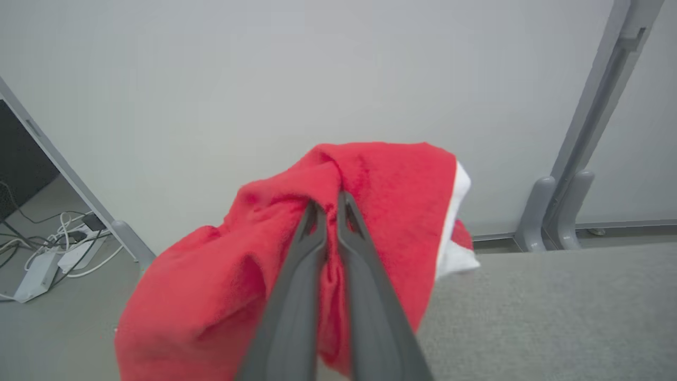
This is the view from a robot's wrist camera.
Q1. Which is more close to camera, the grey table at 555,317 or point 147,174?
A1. The grey table at 555,317.

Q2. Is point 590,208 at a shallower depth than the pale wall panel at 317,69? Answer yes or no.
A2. No.

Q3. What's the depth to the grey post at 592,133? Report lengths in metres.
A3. About 0.441 metres.

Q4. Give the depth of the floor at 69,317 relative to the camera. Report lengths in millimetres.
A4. About 667 millimetres.

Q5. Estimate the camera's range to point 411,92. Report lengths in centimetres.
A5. About 40.7 centimetres.

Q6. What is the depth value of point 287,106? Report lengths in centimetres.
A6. About 43.2 centimetres.

